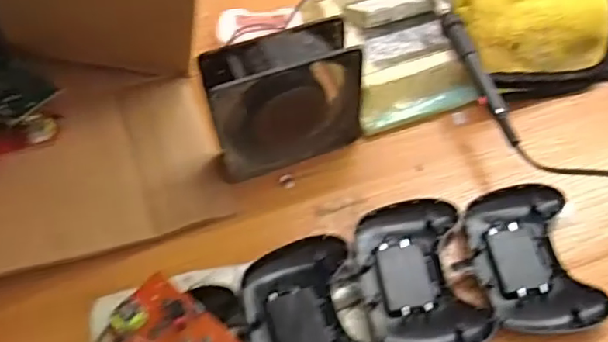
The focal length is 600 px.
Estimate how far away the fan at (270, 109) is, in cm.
48.4
